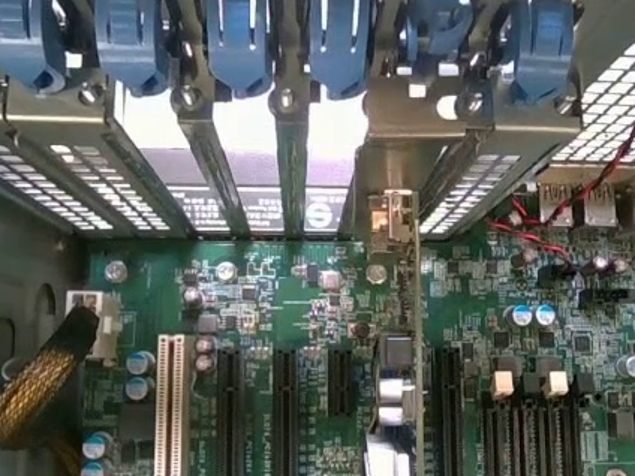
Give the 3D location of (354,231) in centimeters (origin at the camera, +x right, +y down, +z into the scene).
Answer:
(1.4, -0.2, 22.4)

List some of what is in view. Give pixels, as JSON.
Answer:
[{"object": "gpu", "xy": [394, 388]}]

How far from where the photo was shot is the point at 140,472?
0.212 metres

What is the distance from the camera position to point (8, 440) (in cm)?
15.8

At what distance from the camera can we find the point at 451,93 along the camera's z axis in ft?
0.433

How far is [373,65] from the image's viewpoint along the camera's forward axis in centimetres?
12.8

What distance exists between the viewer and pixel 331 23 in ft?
0.378

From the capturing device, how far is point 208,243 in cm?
23.5

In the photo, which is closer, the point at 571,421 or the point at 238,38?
the point at 238,38

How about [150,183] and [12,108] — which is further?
[150,183]

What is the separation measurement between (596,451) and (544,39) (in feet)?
0.566

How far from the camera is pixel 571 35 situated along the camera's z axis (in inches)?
4.57

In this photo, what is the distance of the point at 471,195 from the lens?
17.5cm

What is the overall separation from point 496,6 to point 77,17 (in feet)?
0.276

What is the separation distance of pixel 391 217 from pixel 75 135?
0.296 ft

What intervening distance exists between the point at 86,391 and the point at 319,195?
0.384ft

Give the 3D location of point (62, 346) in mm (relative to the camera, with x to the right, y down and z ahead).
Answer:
(-70, 30, 162)

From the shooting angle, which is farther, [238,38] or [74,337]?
[74,337]
